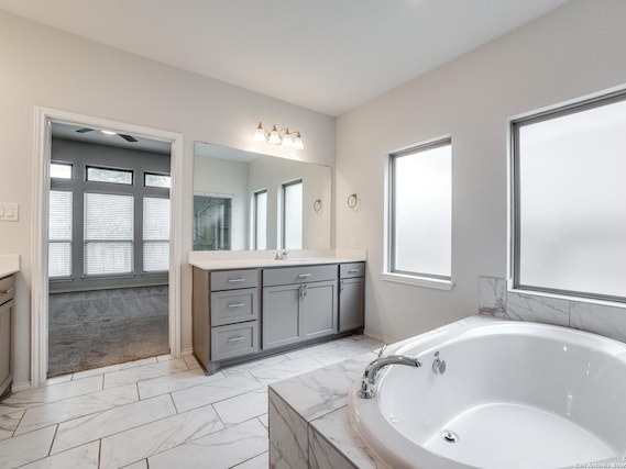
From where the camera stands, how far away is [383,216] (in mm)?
3012

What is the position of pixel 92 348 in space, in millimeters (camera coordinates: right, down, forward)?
(-2008, 1044, 2749)

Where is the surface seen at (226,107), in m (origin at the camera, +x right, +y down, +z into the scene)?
(-0.83, -1.22, 2.86)

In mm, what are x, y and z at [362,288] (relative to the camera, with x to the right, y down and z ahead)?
(535, 581, 3210)

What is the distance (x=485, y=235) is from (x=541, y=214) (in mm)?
363

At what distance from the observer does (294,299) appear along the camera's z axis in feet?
8.85

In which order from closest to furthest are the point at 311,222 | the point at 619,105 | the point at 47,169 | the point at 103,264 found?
1. the point at 619,105
2. the point at 47,169
3. the point at 311,222
4. the point at 103,264

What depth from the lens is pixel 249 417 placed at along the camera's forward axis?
5.75ft

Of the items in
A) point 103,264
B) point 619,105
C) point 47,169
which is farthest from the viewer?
point 103,264

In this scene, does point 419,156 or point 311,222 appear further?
point 311,222

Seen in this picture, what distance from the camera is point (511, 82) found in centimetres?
205

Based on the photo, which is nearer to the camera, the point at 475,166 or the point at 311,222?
the point at 475,166

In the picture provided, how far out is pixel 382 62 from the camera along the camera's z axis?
8.11 ft

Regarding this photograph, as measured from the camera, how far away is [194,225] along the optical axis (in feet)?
8.84

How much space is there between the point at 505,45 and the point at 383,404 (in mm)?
2454

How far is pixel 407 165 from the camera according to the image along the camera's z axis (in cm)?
293

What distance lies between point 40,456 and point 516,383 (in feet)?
8.17

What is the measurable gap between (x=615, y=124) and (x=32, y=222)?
12.4ft

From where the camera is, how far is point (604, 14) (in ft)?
5.44

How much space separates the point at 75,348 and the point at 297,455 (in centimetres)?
275

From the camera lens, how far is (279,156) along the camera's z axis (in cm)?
321

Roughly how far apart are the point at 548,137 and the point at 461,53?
935mm
